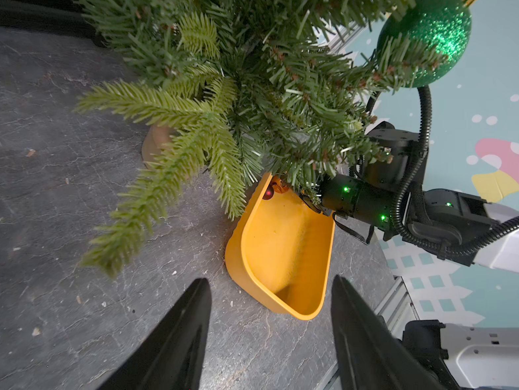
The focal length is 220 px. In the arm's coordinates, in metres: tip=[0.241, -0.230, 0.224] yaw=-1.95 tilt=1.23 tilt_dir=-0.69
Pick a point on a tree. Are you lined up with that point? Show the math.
Tree: pixel (254, 94)
Spot straight below the gripper: (130, 342)
Offset right in the picture ≈ -0.013 m, ignoring height (the point only appears right of the landing spot because of the viewpoint)
Offset up in the picture ≈ 0.140 m
Picture right, in the arm's axes = (cos(yaw), sin(yaw)) = (cos(-1.95), sin(-1.95)) = (-0.370, -0.929)
Picture up, in the arm's axes = (-sin(yaw), cos(yaw)) = (0.929, -0.370)
Move = offset right × picture right + offset up × picture up = -0.013 × (-0.370, -0.929) + 0.140 × (0.929, -0.370) = (0.135, -0.040) m
New position = tip + move = (0.241, -0.230) + (0.135, -0.040) = (0.376, -0.270) m
Distance to move = √(0.135² + (-0.040)²) = 0.141 m
Lined up (within 0.02 m)? 0.141 ≥ 0.02, so no
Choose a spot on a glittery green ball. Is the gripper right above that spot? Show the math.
Glittery green ball: pixel (437, 22)
Spot straight below the gripper: (130, 342)
Offset right in the picture ≈ 0.047 m
Offset up in the picture ≈ 0.144 m
Picture right, in the arm's axes = (cos(yaw), sin(yaw)) = (cos(-1.95), sin(-1.95)) = (-0.370, -0.929)
Picture up, in the arm's axes = (-sin(yaw), cos(yaw)) = (0.929, -0.370)
Move = offset right × picture right + offset up × picture up = 0.047 × (-0.370, -0.929) + 0.144 × (0.929, -0.370) = (0.116, -0.097) m
New position = tip + move = (0.241, -0.230) + (0.116, -0.097) = (0.357, -0.327) m
Distance to move = √(0.116² + (-0.097)²) = 0.151 m
Lined up (within 0.02 m)? 0.151 ≥ 0.02, so no
